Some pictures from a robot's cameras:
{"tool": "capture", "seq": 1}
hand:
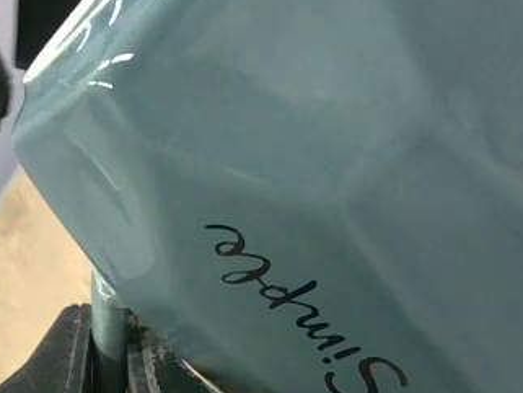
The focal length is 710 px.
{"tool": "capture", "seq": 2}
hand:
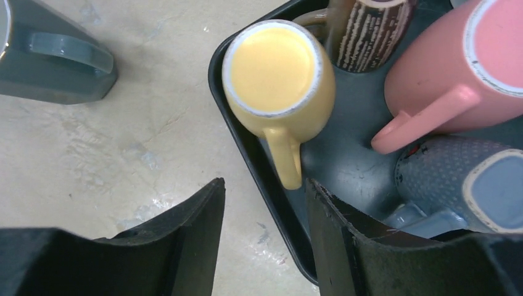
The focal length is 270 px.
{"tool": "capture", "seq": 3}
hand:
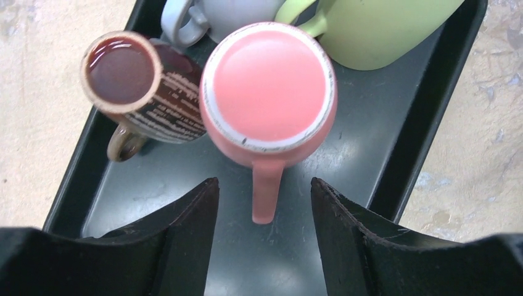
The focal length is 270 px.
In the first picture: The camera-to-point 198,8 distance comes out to 88 mm.
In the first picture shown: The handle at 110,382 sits 97 mm from the camera.
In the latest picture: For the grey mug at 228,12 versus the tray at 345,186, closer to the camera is the grey mug.
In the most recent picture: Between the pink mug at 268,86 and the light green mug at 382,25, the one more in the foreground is the pink mug.
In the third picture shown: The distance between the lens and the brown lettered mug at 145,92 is 134 mm.
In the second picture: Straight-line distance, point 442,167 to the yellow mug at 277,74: 119 mm.
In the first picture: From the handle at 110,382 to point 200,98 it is 41 mm.
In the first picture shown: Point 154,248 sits 98 mm from the camera.
